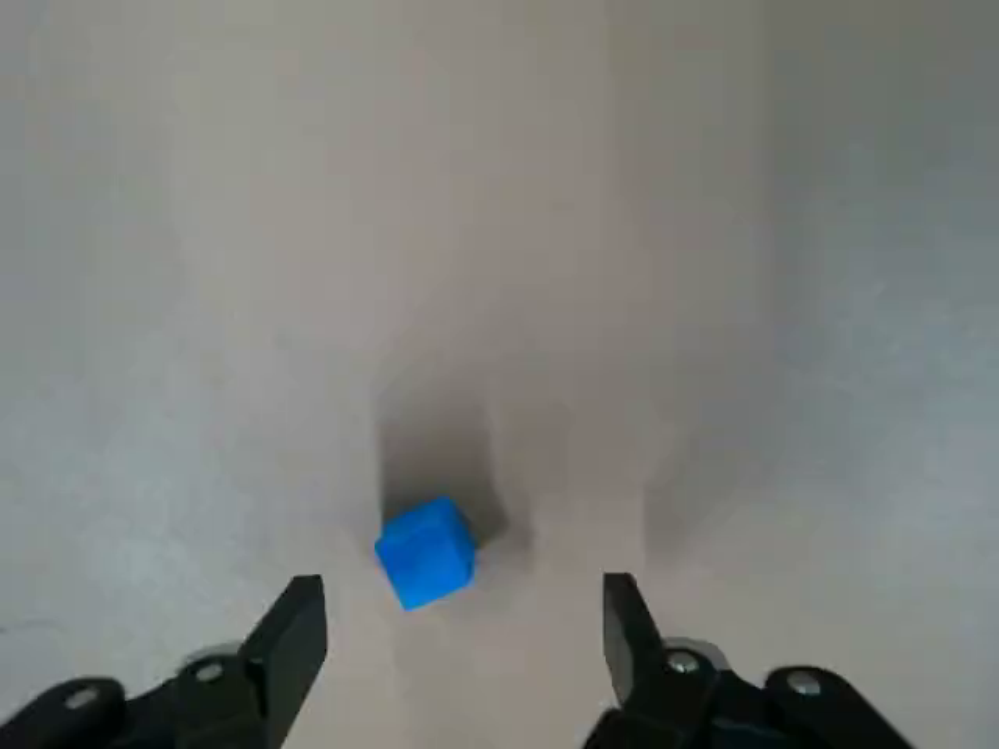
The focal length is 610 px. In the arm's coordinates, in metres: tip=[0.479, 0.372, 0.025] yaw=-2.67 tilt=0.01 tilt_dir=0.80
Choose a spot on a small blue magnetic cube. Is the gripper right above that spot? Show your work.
Small blue magnetic cube: pixel (425, 553)
Spot straight below the gripper: (468, 585)
Offset right in the image: about -0.011 m
Offset up in the image: about 0.009 m
Image right, in the arm's axes = (cos(yaw), sin(yaw)) = (cos(-2.67), sin(-2.67)) = (-0.891, -0.454)
Image up, in the arm's axes = (-sin(yaw), cos(yaw)) = (0.454, -0.891)
Move = offset right * image right + offset up * image up = -0.011 * (-0.891, -0.454) + 0.009 * (0.454, -0.891) = (0.014, -0.003) m
Goal = tip + move = (0.479, 0.372) + (0.014, -0.003) = (0.493, 0.369) m
Length of the move = sqrt(0.014^2 + (-0.003)^2) = 0.014 m
Lined up (within 0.02 m)? 0.014 < 0.02, so yes
